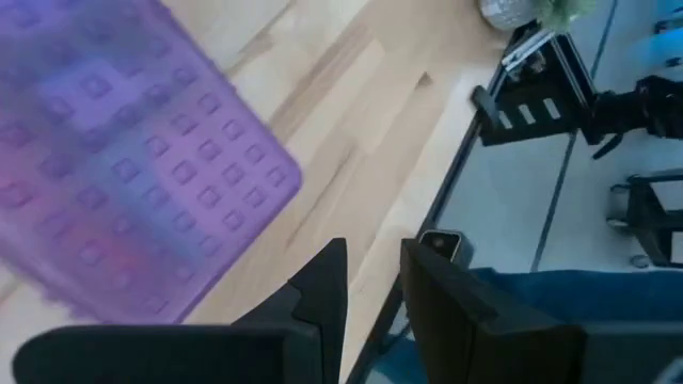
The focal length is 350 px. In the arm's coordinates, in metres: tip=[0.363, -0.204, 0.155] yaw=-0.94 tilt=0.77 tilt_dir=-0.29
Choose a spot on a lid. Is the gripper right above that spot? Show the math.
Lid: pixel (127, 160)
Spot straight below the gripper: (255, 243)
Gap right in the image ≈ -0.060 m
Gap up in the image ≈ 0.039 m
Image right, in the arm's axes = (cos(yaw), sin(yaw)) = (cos(-0.94), sin(-0.94)) = (0.590, -0.808)
Image up, in the arm's axes = (-sin(yaw), cos(yaw)) = (0.808, 0.590)
Move = gap right × image right + gap up × image up = -0.060 × (0.590, -0.808) + 0.039 × (0.808, 0.590) = (-0.004, 0.071) m
New position = tip + move = (0.363, -0.204) + (-0.004, 0.071) = (0.359, -0.133) m
Distance to move = √((-0.004)² + 0.071²) = 0.071 m
Lined up (within 0.02 m)? 0.071 ≥ 0.02, so no
